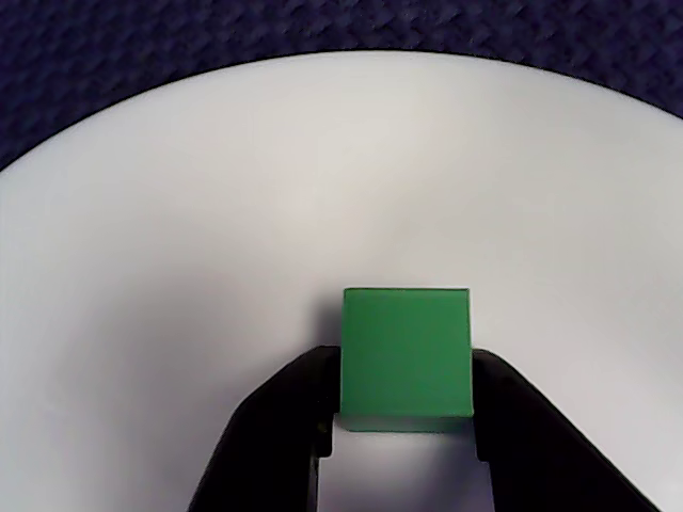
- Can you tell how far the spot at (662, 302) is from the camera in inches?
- 4.7 inches
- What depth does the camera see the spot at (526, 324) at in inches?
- 4.8 inches
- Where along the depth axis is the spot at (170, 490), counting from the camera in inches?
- 4.5 inches
